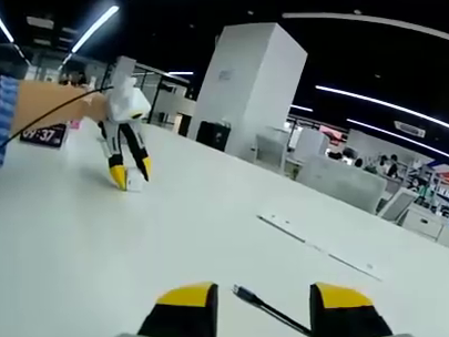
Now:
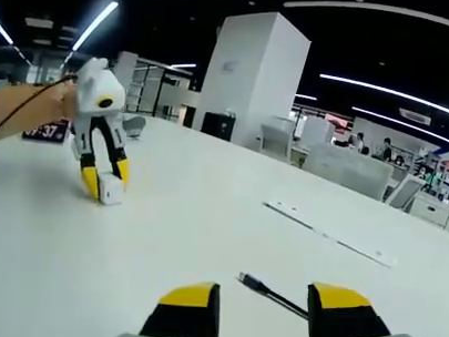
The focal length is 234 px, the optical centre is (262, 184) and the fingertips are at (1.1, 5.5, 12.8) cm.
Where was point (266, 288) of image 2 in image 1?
[259, 300]
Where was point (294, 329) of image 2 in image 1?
out of view
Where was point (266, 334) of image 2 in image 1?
out of view
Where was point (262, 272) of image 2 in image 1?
[254, 284]
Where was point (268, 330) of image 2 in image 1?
out of view
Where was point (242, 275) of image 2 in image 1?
[236, 287]
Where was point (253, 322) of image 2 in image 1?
[247, 331]
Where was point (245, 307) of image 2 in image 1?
[239, 317]
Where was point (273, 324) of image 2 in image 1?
[266, 335]
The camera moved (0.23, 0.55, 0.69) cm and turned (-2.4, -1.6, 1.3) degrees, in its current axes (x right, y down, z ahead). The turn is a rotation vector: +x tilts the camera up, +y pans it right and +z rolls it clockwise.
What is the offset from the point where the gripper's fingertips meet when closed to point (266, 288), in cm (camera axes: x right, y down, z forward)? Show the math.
In image 1: (259, 300)
Lens distortion: too large to triangulate
Depth ≈ 23.4 cm
Right of the camera ≈ 0.4 cm
Down from the camera ≈ 11.2 cm
From the fingertips = (right, down, depth) - fingertips = (0.4, 11.2, 23.4) - (1.1, 5.5, 12.8) = (-0.7, 5.7, 10.6) cm
If I closed now, would that point be between the fingertips? no
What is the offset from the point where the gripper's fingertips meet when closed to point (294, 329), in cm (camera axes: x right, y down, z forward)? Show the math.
In image 1: out of view, so can't triangulate
Depth ≈ 18.7 cm
Right of the camera ≈ 3.0 cm
Down from the camera ≈ 13.6 cm
From the fingertips = (right, down, depth) - fingertips = (3.0, 13.6, 18.7) - (1.1, 5.5, 12.8) = (1.9, 8.1, 5.9) cm
If I closed now, would that point be between the fingertips? no
